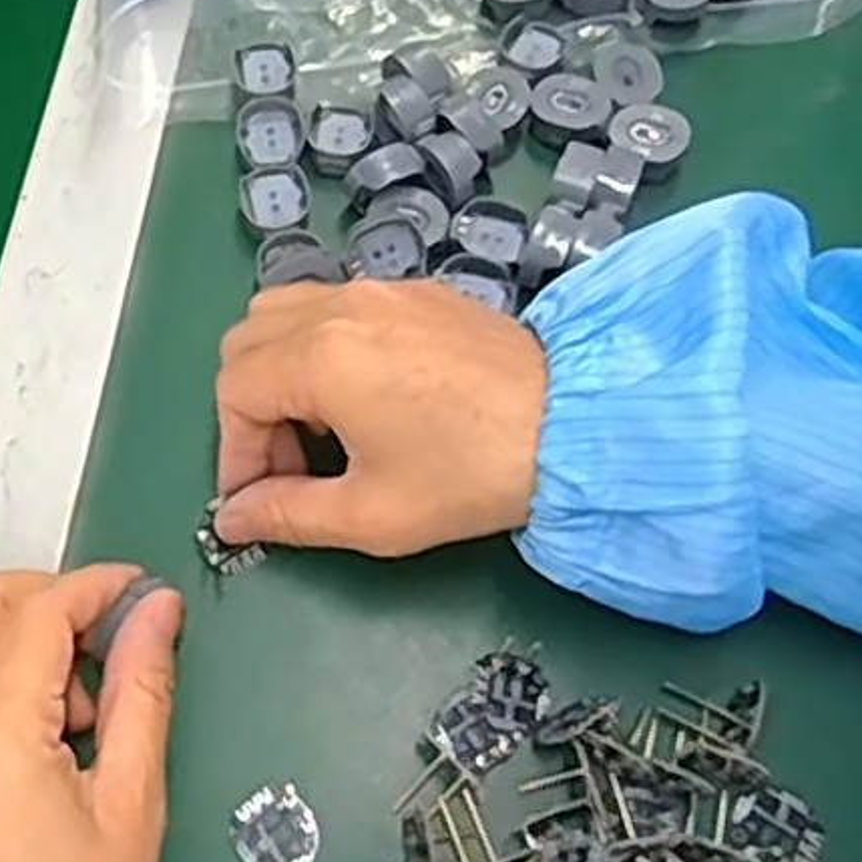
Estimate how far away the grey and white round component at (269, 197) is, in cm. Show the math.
Opposite edges: (266, 166), (266, 236)
Actual size ≈ 2.6 cm
Apparent size = 236 − 166 = 70 px
Focal length ≈ 1200 px
Depth = focal length × actual size ÷ apparent size = 1200 × 2.6 ÷ 70 = 44.6 cm
